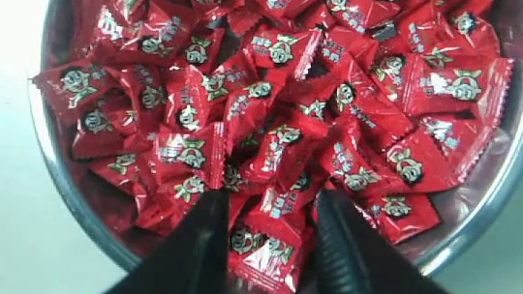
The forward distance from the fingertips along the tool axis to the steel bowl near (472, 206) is 6.4 centimetres.
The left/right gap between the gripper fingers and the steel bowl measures 8.1 centimetres right.
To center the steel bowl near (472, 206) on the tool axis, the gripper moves 8.1 centimetres right and 3.8 centimetres down.
